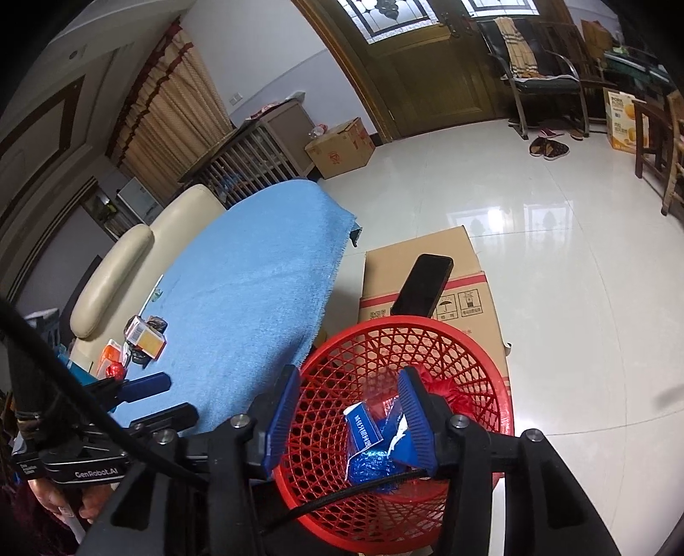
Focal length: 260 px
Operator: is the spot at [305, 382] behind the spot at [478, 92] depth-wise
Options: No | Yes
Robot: No
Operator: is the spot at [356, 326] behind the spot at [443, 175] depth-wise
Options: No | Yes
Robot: No
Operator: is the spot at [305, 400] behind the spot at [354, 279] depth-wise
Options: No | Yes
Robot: No
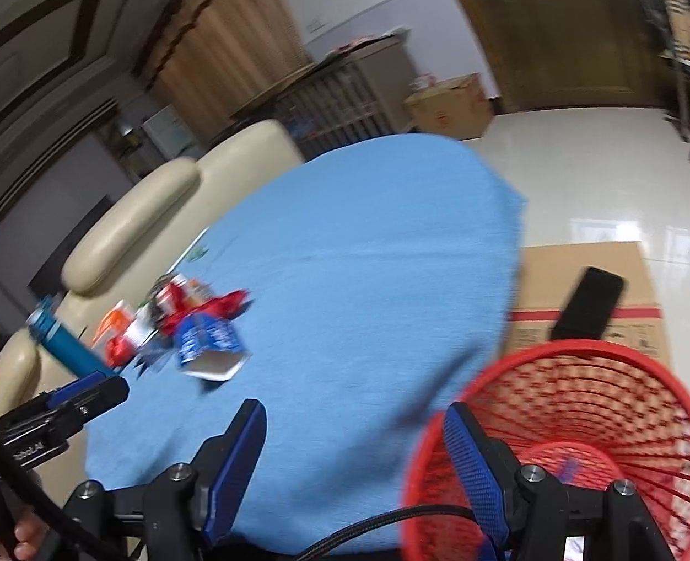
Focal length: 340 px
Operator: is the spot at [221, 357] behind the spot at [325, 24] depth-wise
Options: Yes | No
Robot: No
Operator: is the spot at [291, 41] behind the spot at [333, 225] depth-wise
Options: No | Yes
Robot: Yes
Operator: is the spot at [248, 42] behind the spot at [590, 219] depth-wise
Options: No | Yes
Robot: Yes
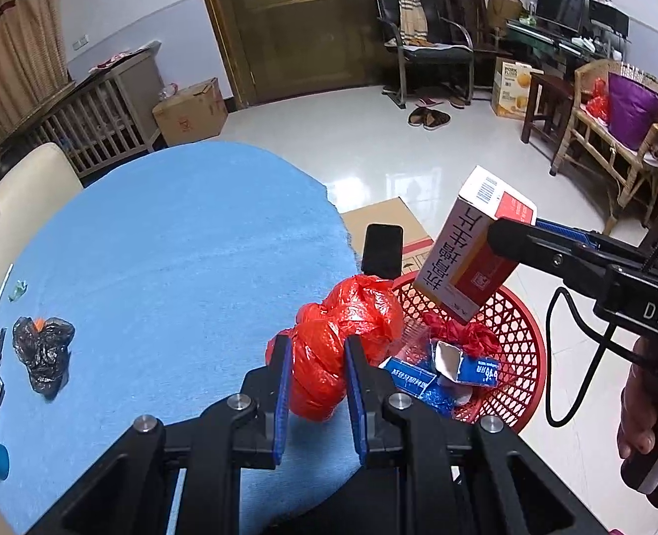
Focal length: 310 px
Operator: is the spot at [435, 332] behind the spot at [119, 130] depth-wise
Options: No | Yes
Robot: No
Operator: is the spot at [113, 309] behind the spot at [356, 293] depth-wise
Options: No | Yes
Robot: Yes
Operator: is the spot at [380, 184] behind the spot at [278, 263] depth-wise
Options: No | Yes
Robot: Yes
